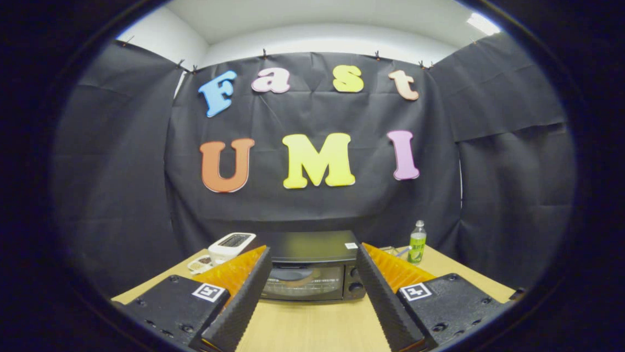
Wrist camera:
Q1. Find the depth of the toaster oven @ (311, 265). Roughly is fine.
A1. Looks like 14 in.

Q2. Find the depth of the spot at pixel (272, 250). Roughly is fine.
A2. Looks like 17 in.

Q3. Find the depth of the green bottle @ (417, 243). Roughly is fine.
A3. Looks like 20 in.

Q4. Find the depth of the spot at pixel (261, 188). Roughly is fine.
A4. Looks like 33 in.

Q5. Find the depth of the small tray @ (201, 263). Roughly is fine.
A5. Looks like 22 in.

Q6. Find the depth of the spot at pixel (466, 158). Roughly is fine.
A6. Looks like 31 in.

